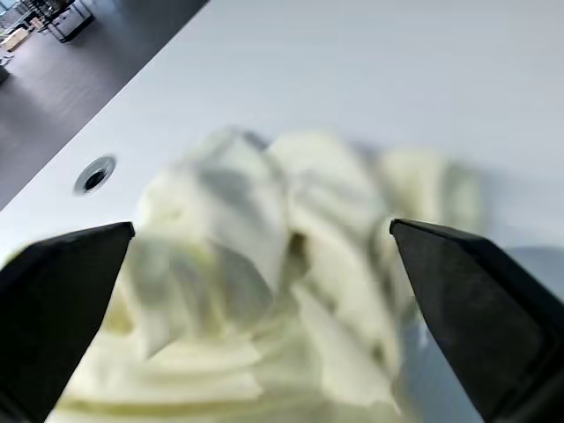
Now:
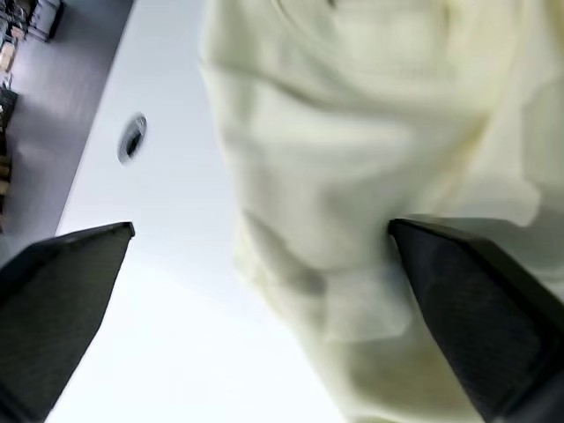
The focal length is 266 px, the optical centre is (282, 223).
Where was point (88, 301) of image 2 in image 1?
on the gripper
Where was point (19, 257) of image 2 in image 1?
on the gripper
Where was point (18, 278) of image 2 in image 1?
on the gripper
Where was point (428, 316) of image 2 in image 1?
on the gripper
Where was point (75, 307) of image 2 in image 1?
on the gripper
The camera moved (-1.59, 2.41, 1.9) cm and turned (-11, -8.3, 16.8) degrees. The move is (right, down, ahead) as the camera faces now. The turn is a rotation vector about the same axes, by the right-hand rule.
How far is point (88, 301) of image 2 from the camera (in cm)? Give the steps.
Same point in image 1: it moves with the camera, so can't triangulate
Depth ≈ 7.4 cm
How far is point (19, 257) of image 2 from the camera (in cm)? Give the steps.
Same point in image 1: it moves with the camera, so can't triangulate
Depth ≈ 6.1 cm
